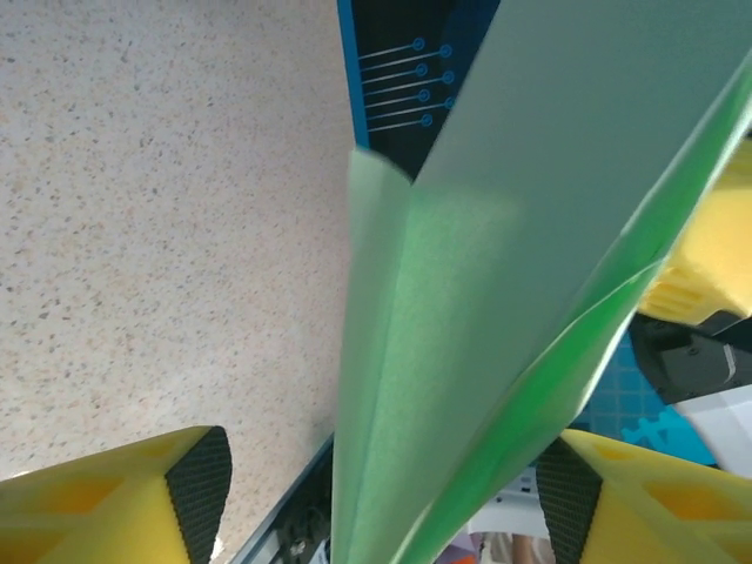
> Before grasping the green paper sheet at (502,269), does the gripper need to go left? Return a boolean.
False
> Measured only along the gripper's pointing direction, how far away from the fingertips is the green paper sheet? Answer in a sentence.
The green paper sheet lies ahead of the gripper tips, along the gripper axis, by 0.4 inches.
